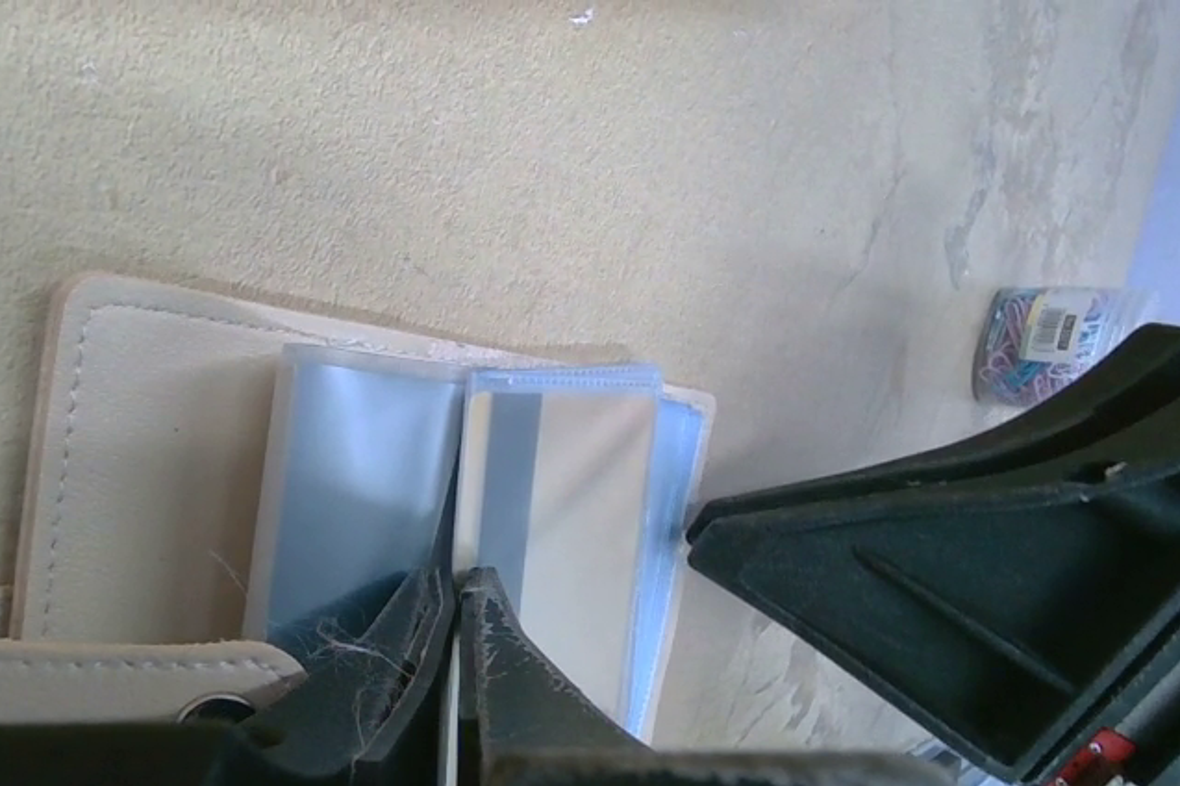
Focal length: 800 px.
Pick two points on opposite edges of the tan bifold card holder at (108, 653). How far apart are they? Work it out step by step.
True span ≈ 5.7 cm
Opposite edges: (193, 702), (275, 308)
Span in pixels = √((275 − 193)² + (702 − 308)²) = 402 px
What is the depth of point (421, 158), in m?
0.133
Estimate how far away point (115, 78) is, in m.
0.099
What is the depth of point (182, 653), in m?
0.102
